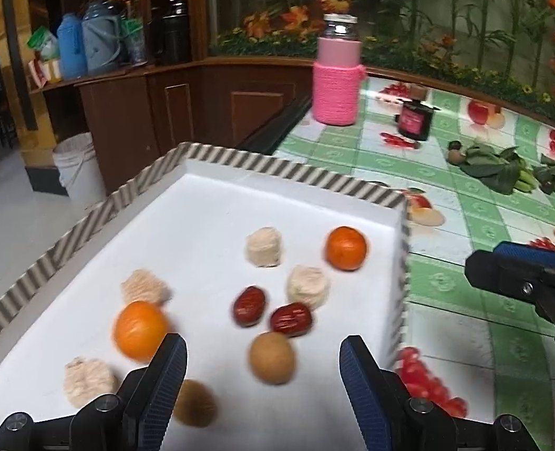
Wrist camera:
Measure the dark jar at pixel (413, 118) to the pink-sleeved bottle at pixel (337, 78), straight line. Measure in millimeters.
They're about 137mm apart.
Find the distance between the dark jar at pixel (413, 118) and the camera. Measure in millimeters.
Roughly 475mm.
The pink-sleeved bottle at pixel (337, 78) is it farther from camera than pixel (246, 328)? True or false?
True.
